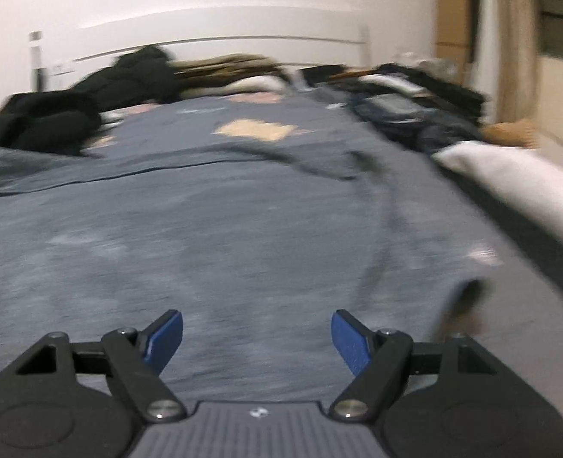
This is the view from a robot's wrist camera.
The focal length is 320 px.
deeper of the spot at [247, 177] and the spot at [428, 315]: the spot at [247, 177]
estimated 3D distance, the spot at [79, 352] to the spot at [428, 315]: 273mm
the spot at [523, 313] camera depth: 260mm
